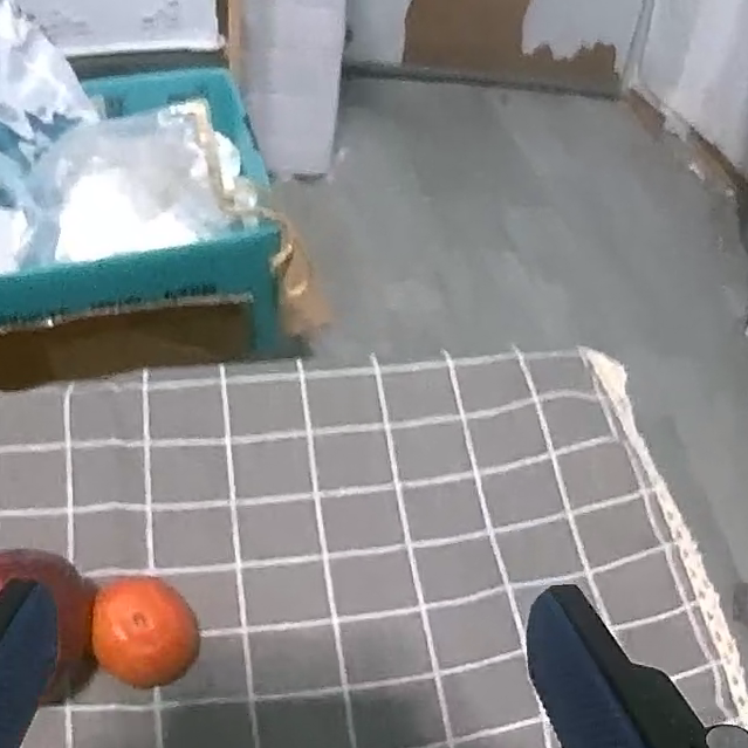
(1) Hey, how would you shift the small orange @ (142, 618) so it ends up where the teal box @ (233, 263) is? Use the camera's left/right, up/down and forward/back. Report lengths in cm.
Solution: Right 1.7 centimeters, up 18.6 centimeters and forward 24.1 centimeters
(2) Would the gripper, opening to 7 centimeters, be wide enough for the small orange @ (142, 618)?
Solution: Yes
